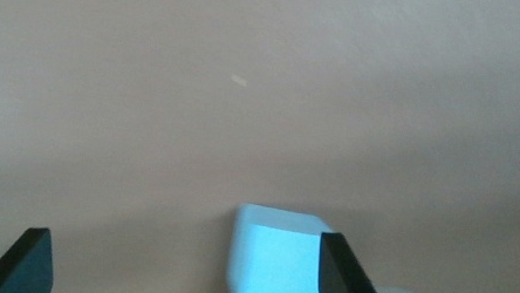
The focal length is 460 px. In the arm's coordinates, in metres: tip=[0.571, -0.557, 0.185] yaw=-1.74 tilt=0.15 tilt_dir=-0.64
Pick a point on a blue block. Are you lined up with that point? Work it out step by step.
Blue block: pixel (275, 274)
Where the gripper would land: (186, 177)
Gap right in the picture ~ 0.057 m
Gap up in the picture ~ -0.056 m
Picture right, in the arm's axes = (cos(yaw), sin(yaw)) = (cos(-1.74), sin(-1.74)) = (-0.168, -0.986)
Picture up, in the arm's axes = (-sin(yaw), cos(yaw)) = (0.986, -0.168)
Move = gap right * picture right + gap up * picture up = 0.057 * (-0.168, -0.986) + (-0.056) * (0.986, -0.168) = (-0.065, -0.047) m
Target = tip + move = (0.571, -0.557) + (-0.065, -0.047) = (0.506, -0.604) m
Length of the move = sqrt((-0.065)**2 + (-0.047)**2) = 0.080 m
Lined up (within 0.02 m)? 0.080 >= 0.02, so no
